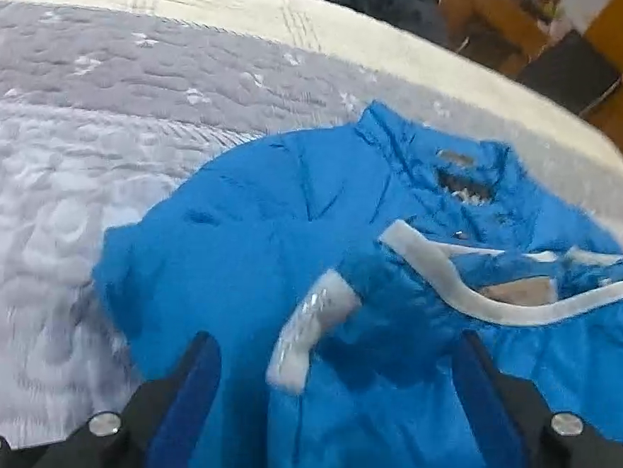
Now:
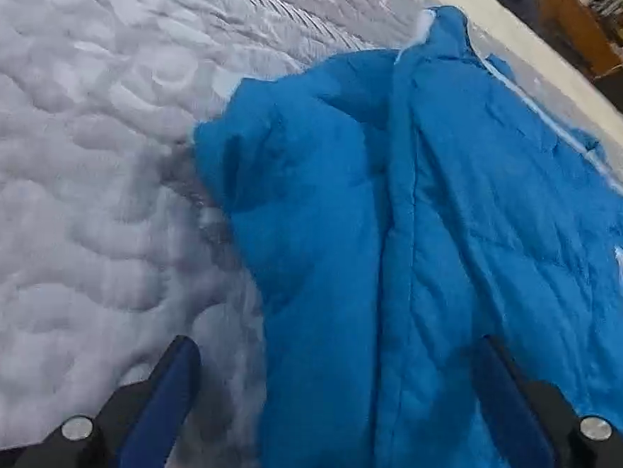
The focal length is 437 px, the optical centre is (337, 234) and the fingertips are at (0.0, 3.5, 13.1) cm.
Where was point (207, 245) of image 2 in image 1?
[120, 367]
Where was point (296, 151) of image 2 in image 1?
[150, 285]
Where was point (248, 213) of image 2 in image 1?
[134, 339]
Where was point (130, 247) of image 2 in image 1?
[62, 381]
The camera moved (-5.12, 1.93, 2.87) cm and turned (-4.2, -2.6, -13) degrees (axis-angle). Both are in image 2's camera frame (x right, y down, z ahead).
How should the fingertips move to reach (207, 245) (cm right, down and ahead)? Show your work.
In image 1: (120, 367)
Lens distortion: too large to triangulate
Estimated depth ≈ 14.2 cm
Right of the camera = (x - centre x) · depth / focal length = (207 - 337) · 14.2 / 437 = -4.2 cm
Down from the camera = (y - centre y) · depth / focal length = (245 - 234) · 14.2 / 437 = 0.4 cm
Offset = (right, down, depth) - fingertips = (-4.2, 0.4, 14.2) - (0.0, 3.5, 13.1) = (-4.2, -3.1, 1.1) cm
Would the fingertips close on that exact spot? no
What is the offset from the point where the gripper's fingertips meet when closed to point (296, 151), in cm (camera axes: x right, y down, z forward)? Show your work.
In image 1: (150, 285)
Lens distortion: too large to triangulate
Estimated depth ≈ 13.1 cm
Right of the camera = (x - centre x) · depth / focal length = (296 - 337) · 13.1 / 437 = -1.2 cm
Down from the camera = (y - centre y) · depth / focal length = (151 - 234) · 13.1 / 437 = -2.5 cm
Offset = (right, down, depth) - fingertips = (-1.2, -2.5, 13.1) - (0.0, 3.5, 13.1) = (-1.2, -6.0, 0.0) cm
Would the fingertips close on that exact spot? no
